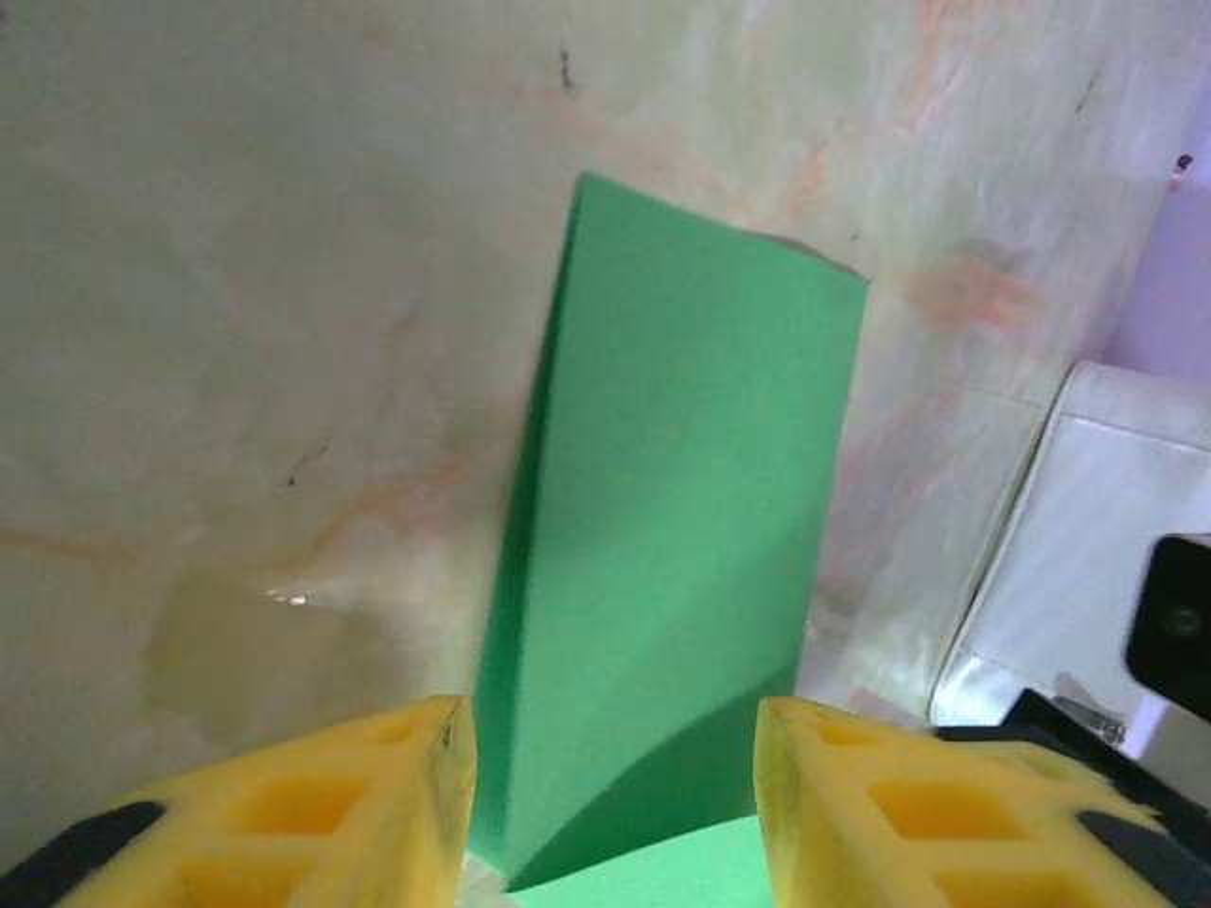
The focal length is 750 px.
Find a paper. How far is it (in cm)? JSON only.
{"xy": [682, 492], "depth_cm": 12.9}
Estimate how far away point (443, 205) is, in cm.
7.7
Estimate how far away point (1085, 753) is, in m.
0.192
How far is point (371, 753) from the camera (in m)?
0.074
